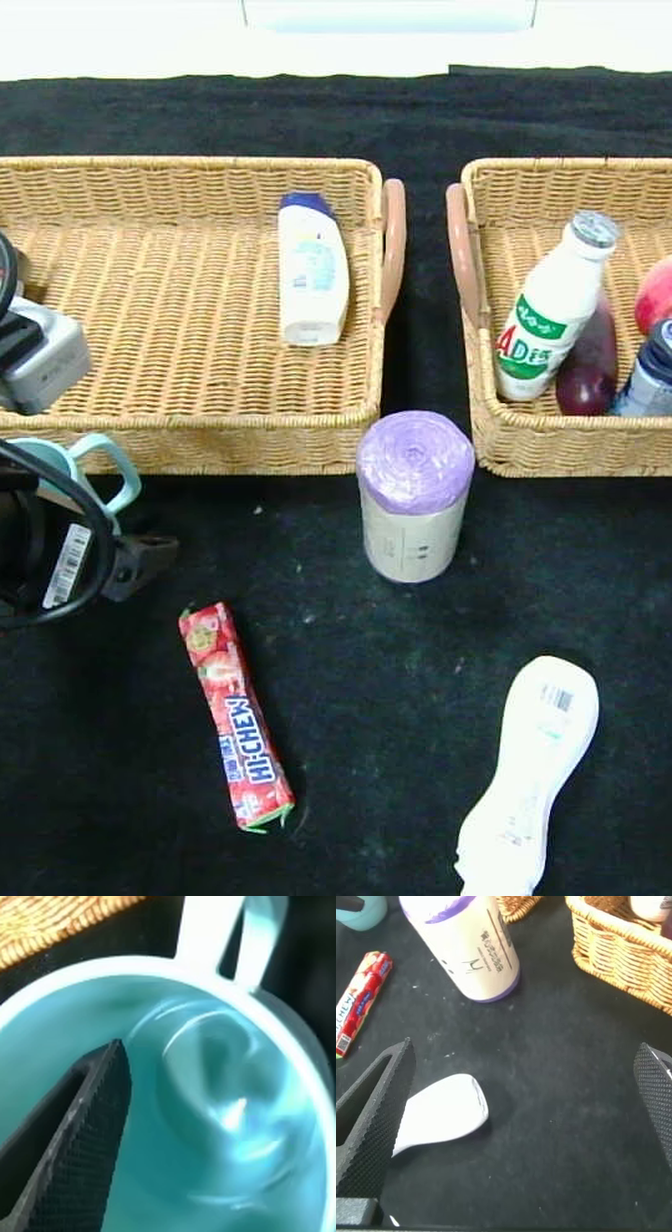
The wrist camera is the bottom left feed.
Compute the depth of the surface at x=216, y=1177 in camera coordinates. Answer: 180 mm
Compute the depth of the surface at x=332, y=987 in camera coordinates. Answer: 173 mm
Compute the depth of the surface at x=241, y=1122 in camera coordinates. Answer: 182 mm
Compute the depth of the surface at x=3, y=955 in camera coordinates. Answer: 197 mm
Compute the depth of the surface at x=15, y=1080 in camera coordinates. Answer: 125 mm
Compute the depth of the surface at x=177, y=1038 in camera coordinates. Answer: 188 mm
Distance from the surface at x=107, y=1166 to the surface at x=3, y=955? Answer: 113 mm
